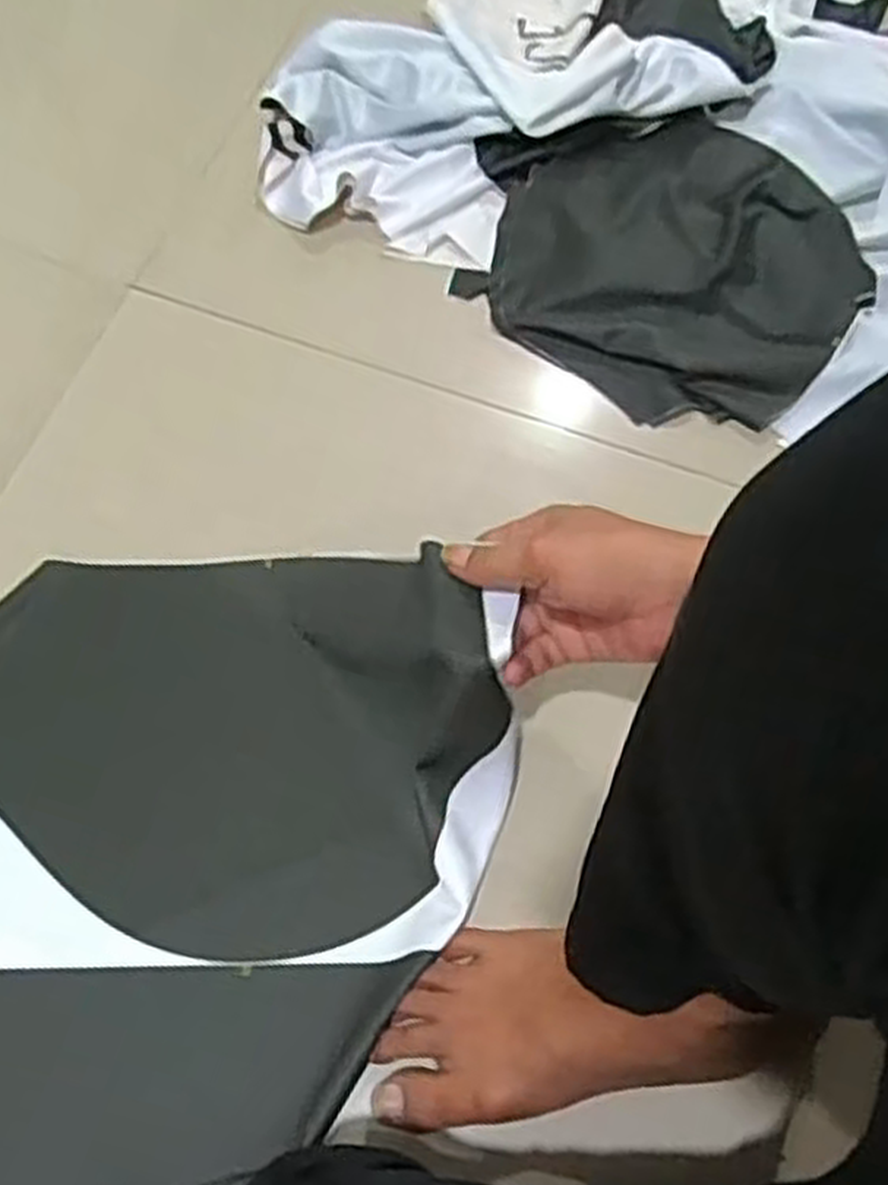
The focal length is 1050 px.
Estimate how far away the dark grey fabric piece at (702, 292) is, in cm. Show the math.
Edges: (518, 165), (826, 367)
Actual size ≈ 27.1 cm
Apparent size = sqrt((826 - 518)^2 + (367 - 165)^2) = 368 px
Depth = focal length * actual size / apparent size = 1050 * 27.1 / 368 = 77.3 cm
